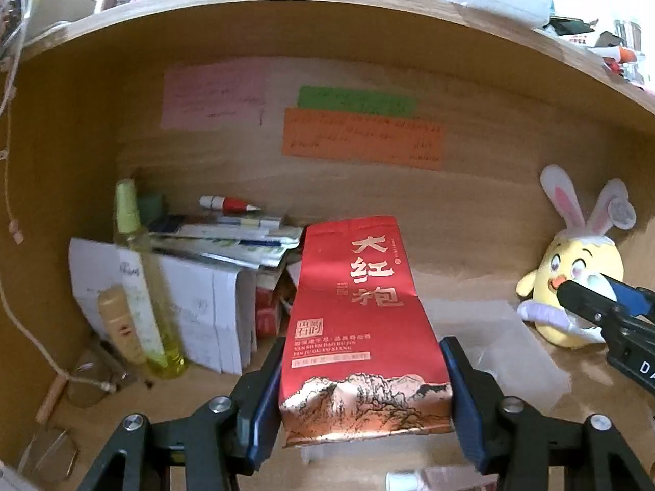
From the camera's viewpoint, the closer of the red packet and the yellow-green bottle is the red packet.
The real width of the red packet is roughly 0.053 m.
